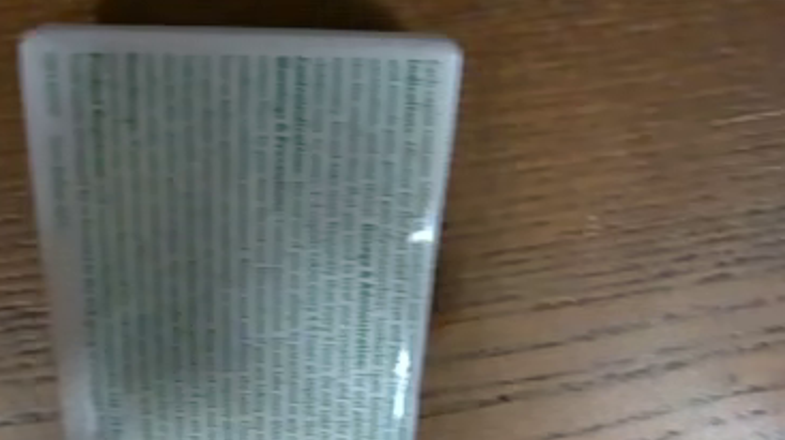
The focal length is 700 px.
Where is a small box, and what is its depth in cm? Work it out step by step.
Pixel: (240, 308)
Edge pixels: (56, 348), (424, 348)
Size in the image = 424 - 56 = 368 px
True size ≈ 4.9 cm
Depth = focal length · true size / size in the image = 700 · 4.9 / 368 = 9.3 cm
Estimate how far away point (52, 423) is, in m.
0.13
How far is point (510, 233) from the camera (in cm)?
11.6
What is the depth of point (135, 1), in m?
0.10
